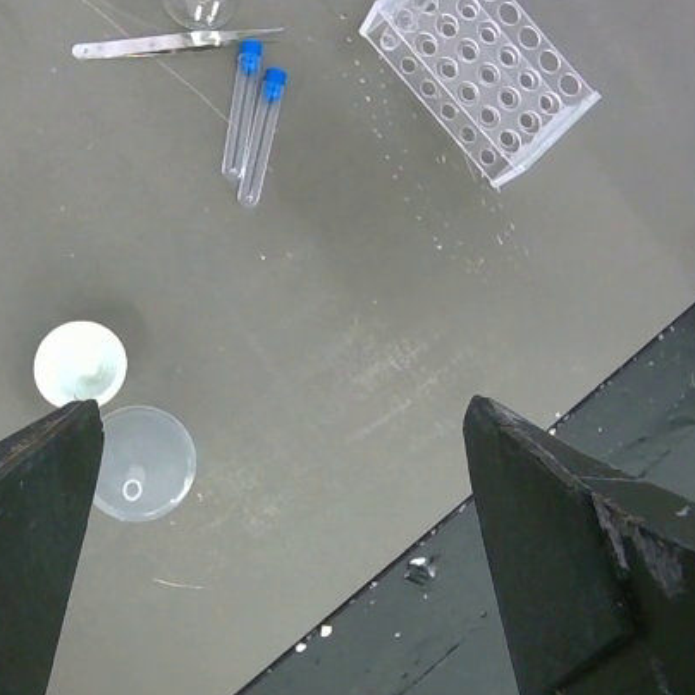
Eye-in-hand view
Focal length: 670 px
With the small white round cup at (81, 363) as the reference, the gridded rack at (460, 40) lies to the right in the picture.
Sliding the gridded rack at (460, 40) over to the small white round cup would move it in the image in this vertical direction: down.
